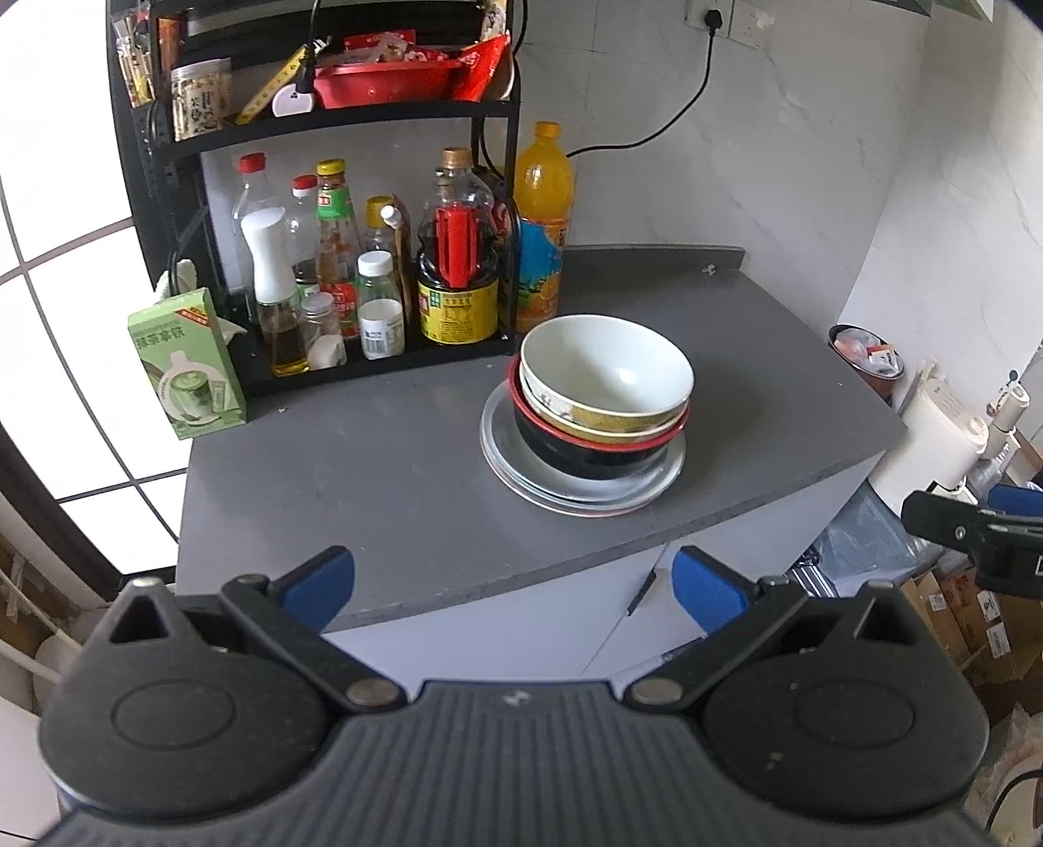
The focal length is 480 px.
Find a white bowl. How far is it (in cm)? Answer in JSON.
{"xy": [606, 374], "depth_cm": 48.6}
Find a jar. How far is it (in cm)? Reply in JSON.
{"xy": [320, 322], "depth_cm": 51.5}
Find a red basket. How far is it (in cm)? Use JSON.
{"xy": [367, 83], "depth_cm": 37.5}
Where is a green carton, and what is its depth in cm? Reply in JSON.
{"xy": [179, 342], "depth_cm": 40.1}
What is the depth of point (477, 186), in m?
0.497
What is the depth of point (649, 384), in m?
0.462
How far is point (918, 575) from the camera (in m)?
0.743
